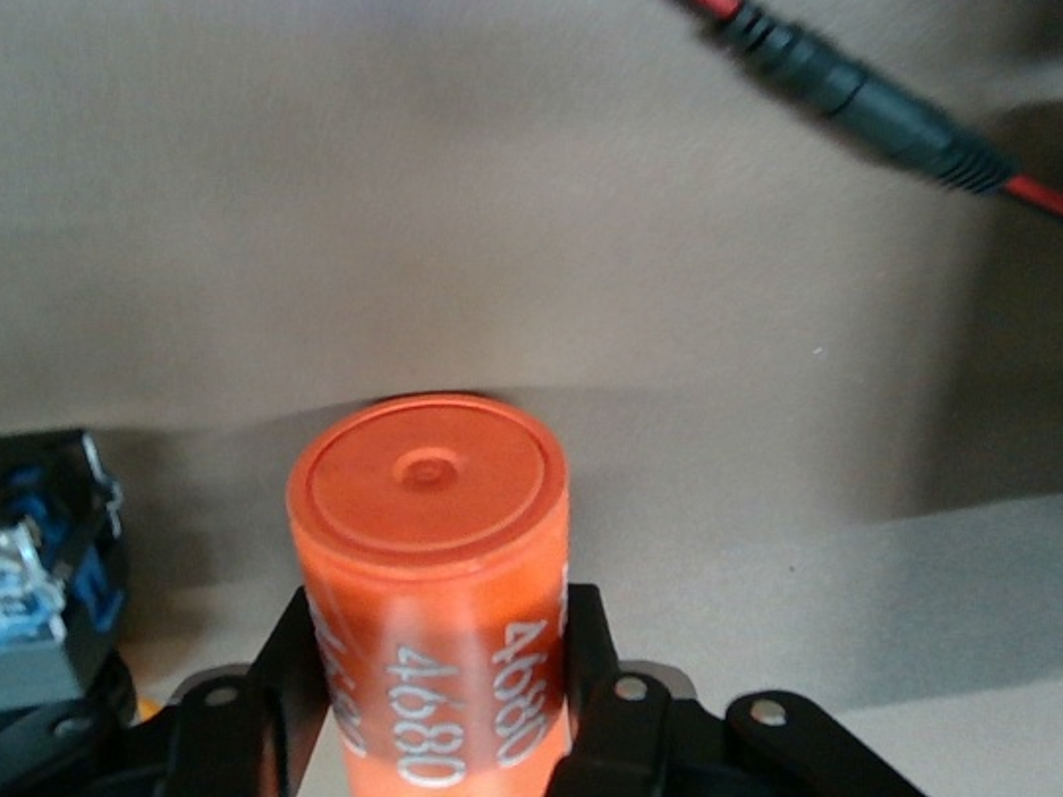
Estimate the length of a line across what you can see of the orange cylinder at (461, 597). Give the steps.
Physical span ≈ 4.1 cm
Edge pixels: (308, 597), (565, 597)
Span in pixels = 565 − 308 = 257 px
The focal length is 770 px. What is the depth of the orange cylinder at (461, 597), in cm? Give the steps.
Depth = focal length × physical span / span in pixels = 770 × 4.1 / 257 = 12.3 cm
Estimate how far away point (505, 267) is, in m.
0.136
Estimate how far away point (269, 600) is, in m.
0.165
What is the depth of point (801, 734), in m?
0.102
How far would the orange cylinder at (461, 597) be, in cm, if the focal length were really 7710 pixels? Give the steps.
Depth = focal length × physical span / span in pixels = 7710 × 4.1 / 257 = 123.0 cm
